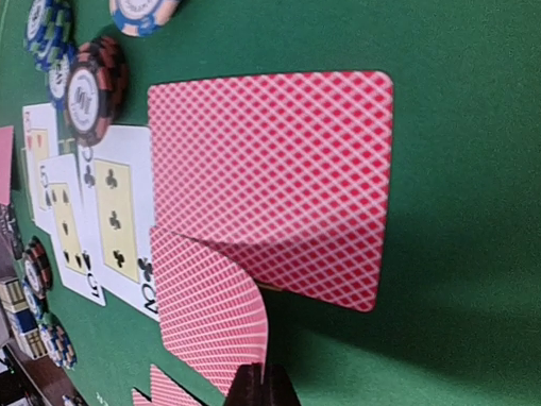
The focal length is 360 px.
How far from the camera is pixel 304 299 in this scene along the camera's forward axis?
0.106m

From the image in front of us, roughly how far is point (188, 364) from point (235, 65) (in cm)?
12.3

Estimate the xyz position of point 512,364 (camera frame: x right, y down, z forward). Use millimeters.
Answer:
(63, 42, 73)

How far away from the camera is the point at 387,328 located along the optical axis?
92 mm

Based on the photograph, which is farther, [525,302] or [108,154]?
[108,154]

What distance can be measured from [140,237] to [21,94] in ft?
0.536

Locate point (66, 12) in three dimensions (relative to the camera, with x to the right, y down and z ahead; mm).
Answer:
(-102, -96, 143)

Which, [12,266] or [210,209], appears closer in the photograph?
[210,209]

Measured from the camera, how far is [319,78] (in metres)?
0.088

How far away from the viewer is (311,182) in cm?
9.6

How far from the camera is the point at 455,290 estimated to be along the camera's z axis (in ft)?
0.261

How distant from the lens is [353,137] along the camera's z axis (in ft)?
0.284

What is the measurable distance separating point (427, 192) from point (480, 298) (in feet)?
0.097

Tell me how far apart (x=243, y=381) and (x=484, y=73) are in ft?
0.301

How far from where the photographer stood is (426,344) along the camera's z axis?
87 millimetres

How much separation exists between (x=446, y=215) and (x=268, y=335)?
7.1 cm

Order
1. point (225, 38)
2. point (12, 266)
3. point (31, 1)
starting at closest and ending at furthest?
point (225, 38), point (31, 1), point (12, 266)

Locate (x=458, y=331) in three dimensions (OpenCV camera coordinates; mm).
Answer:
(49, 33, 81)

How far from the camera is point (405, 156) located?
80 millimetres

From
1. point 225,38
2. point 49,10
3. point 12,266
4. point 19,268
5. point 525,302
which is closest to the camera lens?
point 525,302

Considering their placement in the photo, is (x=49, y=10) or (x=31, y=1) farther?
(x=31, y=1)

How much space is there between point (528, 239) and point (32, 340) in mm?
421

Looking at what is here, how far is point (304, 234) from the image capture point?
0.331 feet
